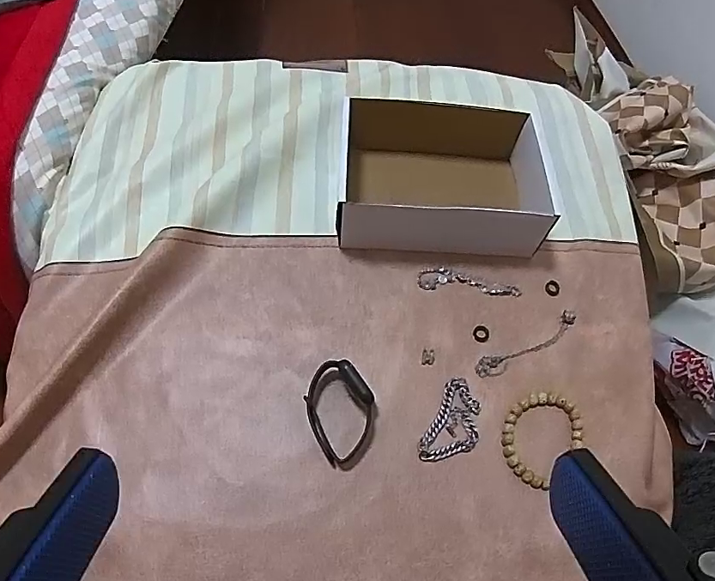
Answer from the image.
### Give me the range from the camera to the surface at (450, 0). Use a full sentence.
The distance between the lens and the surface at (450, 0) is 1395 millimeters.

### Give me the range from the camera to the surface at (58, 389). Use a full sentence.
The distance between the lens and the surface at (58, 389) is 373 millimeters.

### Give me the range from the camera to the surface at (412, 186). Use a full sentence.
The distance between the lens and the surface at (412, 186) is 496 millimeters.

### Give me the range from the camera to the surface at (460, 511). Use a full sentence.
The distance between the lens and the surface at (460, 511) is 369 millimeters.

